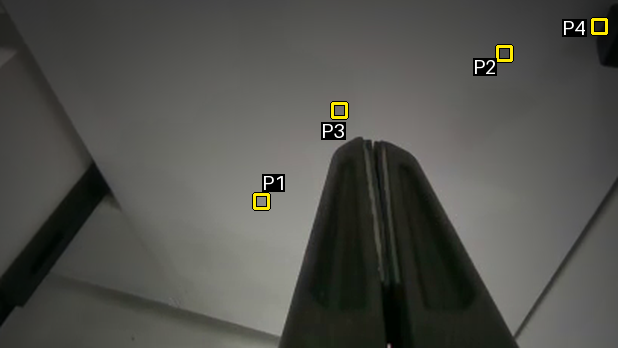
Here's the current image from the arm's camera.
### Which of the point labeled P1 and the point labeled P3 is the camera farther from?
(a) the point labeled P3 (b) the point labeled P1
(b)

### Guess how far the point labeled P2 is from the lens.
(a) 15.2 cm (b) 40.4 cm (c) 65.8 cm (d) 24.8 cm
(d)

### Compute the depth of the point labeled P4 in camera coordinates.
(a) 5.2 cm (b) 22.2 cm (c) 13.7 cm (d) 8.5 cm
(b)

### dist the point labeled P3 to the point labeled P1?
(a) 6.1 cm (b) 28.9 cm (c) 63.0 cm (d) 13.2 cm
(d)

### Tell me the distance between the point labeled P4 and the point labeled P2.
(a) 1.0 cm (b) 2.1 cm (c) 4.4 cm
(c)

